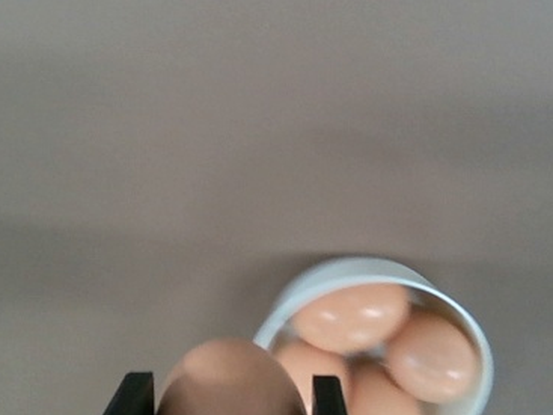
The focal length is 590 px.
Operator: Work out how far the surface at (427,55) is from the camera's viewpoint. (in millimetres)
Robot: 274 mm
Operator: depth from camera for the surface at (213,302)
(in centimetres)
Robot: 32.4 cm
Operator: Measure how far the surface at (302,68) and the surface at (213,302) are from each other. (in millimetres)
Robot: 136 mm
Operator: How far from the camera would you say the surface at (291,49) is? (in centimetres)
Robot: 27.4 cm
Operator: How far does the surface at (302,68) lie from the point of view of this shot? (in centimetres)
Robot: 27.7 cm
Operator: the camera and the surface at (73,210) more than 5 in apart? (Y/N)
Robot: Y
